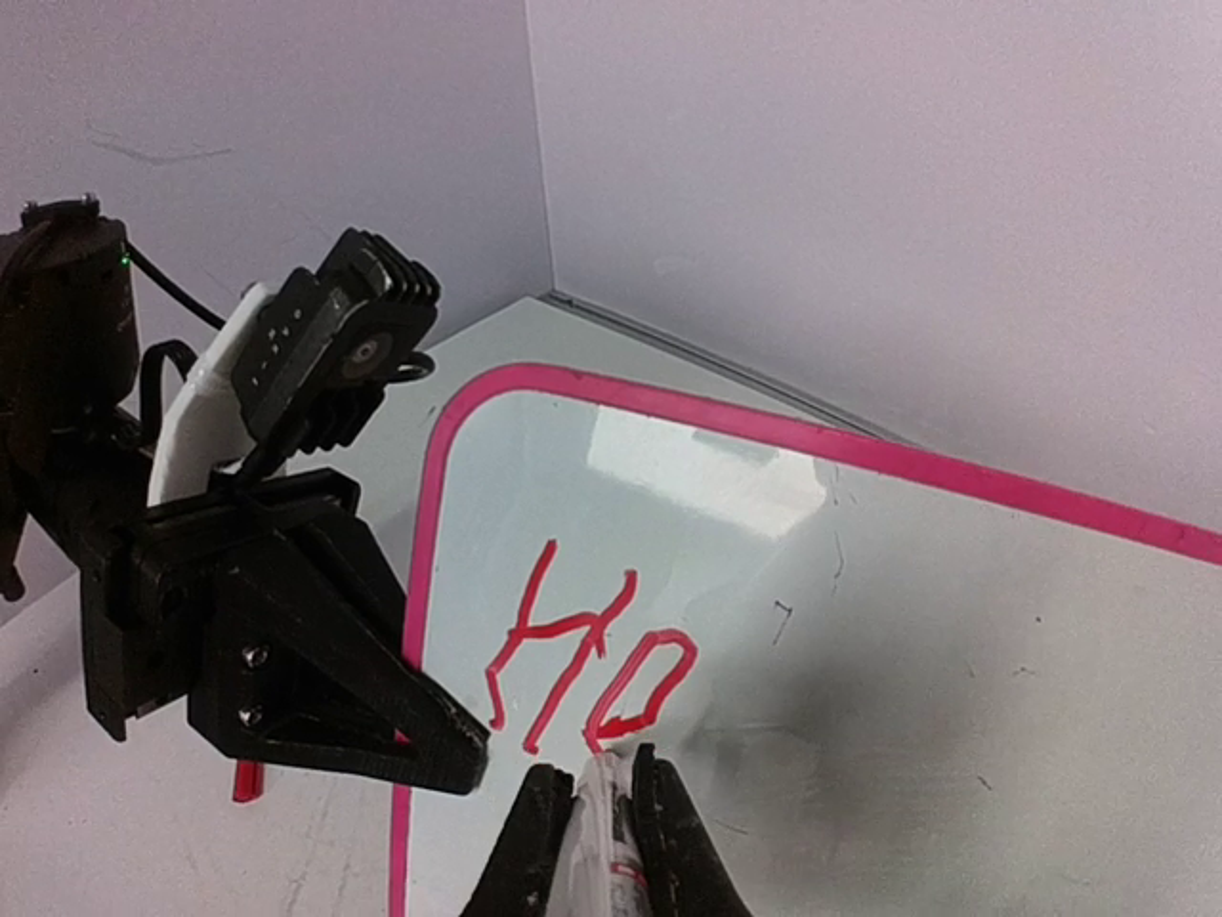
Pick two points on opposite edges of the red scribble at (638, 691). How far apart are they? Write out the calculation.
Actual size ≈ 1.2 cm
Opposite edges: (616, 676), (660, 707)
Size in the image = √((660 − 616)² + (707 − 676)²) = 54 px
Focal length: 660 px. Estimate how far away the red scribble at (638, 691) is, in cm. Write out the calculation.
Depth = focal length × actual size / size in the image = 660 × 1.2 / 54 = 14.7 cm
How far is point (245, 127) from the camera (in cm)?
42.7
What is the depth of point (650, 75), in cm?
51.5
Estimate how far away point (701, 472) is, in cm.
12.7
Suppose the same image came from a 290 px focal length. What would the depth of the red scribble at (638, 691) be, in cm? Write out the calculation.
Depth = focal length × actual size / size in the image = 290 × 1.2 / 54 = 6.4 cm
